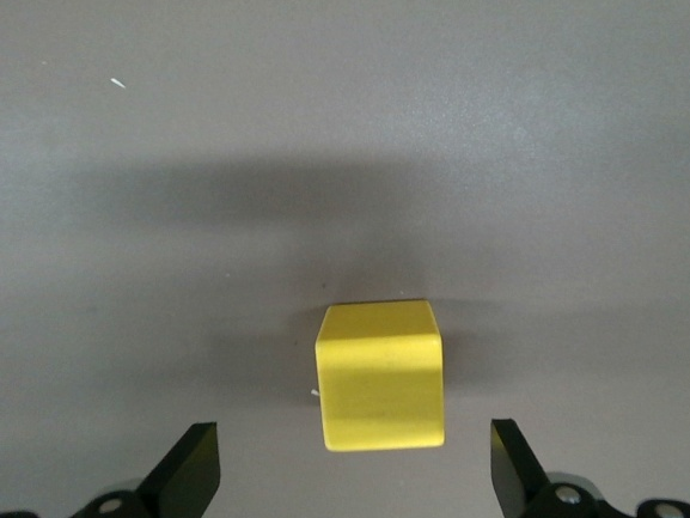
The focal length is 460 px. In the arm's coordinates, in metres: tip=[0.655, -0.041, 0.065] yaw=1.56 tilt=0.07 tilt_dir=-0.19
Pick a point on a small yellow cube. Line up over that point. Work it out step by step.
Small yellow cube: pixel (380, 375)
Where the gripper would land: (358, 399)
Error right in the image ≈ 0.009 m
Error up in the image ≈ 0.010 m
Image right, in the arm's axes = (cos(yaw), sin(yaw)) = (cos(1.56), sin(1.56)) = (0.011, 1.000)
Image up, in the arm's axes = (-sin(yaw), cos(yaw)) = (-1.000, 0.011)
Move = error right × image right + error up × image up = 0.009 × (0.011, 1.000) + 0.010 × (-1.000, 0.011) = (-0.010, 0.009) m
New position = tip + move = (0.655, -0.041) + (-0.010, 0.009) = (0.645, -0.032) m
Length of the move = √((-0.010)² + 0.009²) = 0.013 m
Lined up to begin with (within 0.02 m)? 0.013 < 0.02, so yes
